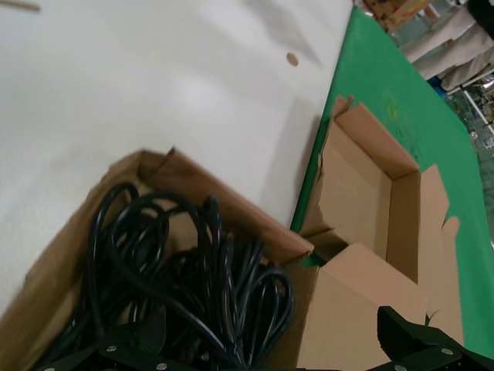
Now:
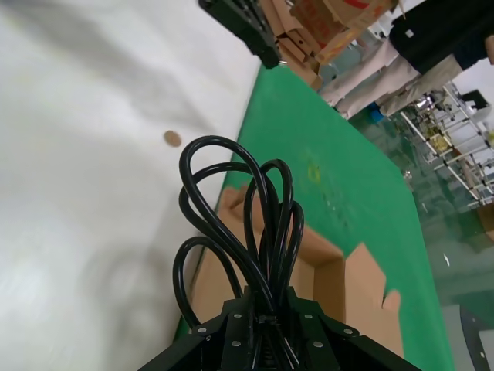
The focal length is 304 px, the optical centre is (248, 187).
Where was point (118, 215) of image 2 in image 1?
[263, 103]
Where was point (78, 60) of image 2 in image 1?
out of view
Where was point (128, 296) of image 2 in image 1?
[273, 157]
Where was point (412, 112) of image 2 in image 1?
[476, 93]
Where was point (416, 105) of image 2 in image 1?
[482, 86]
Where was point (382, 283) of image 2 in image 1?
[446, 207]
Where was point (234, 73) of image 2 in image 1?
[331, 16]
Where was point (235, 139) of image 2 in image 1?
[333, 71]
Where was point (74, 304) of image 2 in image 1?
[244, 151]
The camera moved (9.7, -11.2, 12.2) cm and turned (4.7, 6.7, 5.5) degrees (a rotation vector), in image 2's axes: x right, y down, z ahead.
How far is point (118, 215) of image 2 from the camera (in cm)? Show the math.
In image 1: (263, 103)
Lens distortion: small
With the camera's turn undone = (263, 103) rotated by (-4.7, -6.7, -5.5) degrees = (221, 130)
Disparity in x = 221 − 118 = 103 px
Pixels from centre = 221 − 248 = -27 px
Depth = (focal length × move right − pixels from centre × move ahead) / disparity = (304 × 9.7 − (-27) × 12.2) / 103 = (2948.8 − (-329.4)) / 103 = 3278.2 / 103 = 31.8 cm
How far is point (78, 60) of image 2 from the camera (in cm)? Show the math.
In image 1: out of view, so can't triangulate
Depth by eye ≈ 37.2 cm
